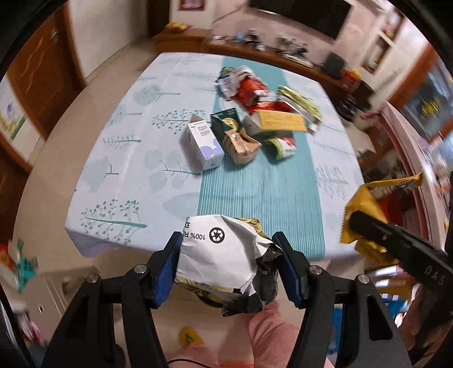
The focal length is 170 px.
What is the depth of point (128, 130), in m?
0.30
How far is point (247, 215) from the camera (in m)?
0.27
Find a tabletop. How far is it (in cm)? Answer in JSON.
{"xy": [119, 158], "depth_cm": 27.5}
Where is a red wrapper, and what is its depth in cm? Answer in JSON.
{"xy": [249, 91], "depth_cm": 34.7}
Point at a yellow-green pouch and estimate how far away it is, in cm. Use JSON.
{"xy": [301, 103], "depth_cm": 38.2}
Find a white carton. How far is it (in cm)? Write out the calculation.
Pixel: (204, 147)
Edges: (194, 146), (214, 136)
Size in the image = √((214 − 194)² + (146 − 136)²) = 22 px
Physical size ≈ 3.7 cm
Distance = focal length × physical size / size in the image = 170 × 3.7 / 22 = 28.6 cm
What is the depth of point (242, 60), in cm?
50.8
